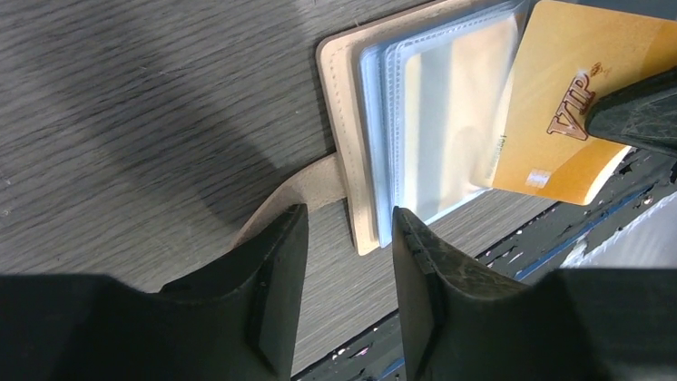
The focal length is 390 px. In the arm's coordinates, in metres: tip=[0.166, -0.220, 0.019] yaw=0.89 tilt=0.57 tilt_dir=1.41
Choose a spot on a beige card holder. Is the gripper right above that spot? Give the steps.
Beige card holder: pixel (337, 177)
Going straight down, the gripper lands at: (336, 200)
Error right in the picture ≈ 0.000 m
Error up in the picture ≈ 0.011 m
Picture right, in the arm's axes = (cos(yaw), sin(yaw)) = (cos(0.89), sin(0.89)) = (0.629, 0.777)
Picture up, in the arm's axes = (-sin(yaw), cos(yaw)) = (-0.777, 0.629)
Move = error right * picture right + error up * picture up = 0.000 * (0.629, 0.777) + 0.011 * (-0.777, 0.629) = (-0.009, 0.007) m
New position = tip + move = (0.166, -0.220) + (-0.009, 0.007) = (0.157, -0.213) m
Length of the move = sqrt((-0.009)^2 + 0.007^2) = 0.011 m
Lined up (within 0.02 m)? 0.011 < 0.02, so yes
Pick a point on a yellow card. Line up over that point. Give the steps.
Yellow card: pixel (593, 49)
Going straight down, the gripper lands at: (336, 200)
Error right in the picture ≈ 0.087 m
Error up in the picture ≈ 0.056 m
Picture right, in the arm's axes = (cos(yaw), sin(yaw)) = (cos(0.89), sin(0.89)) = (0.629, 0.777)
Picture up, in the arm's axes = (-sin(yaw), cos(yaw)) = (-0.777, 0.629)
Move = error right * picture right + error up * picture up = 0.087 * (0.629, 0.777) + 0.056 * (-0.777, 0.629) = (0.011, 0.103) m
New position = tip + move = (0.166, -0.220) + (0.011, 0.103) = (0.177, -0.117) m
Length of the move = sqrt(0.011^2 + 0.103^2) = 0.104 m
Lined up already (within 0.02 m)? 0.104 >= 0.02, so no
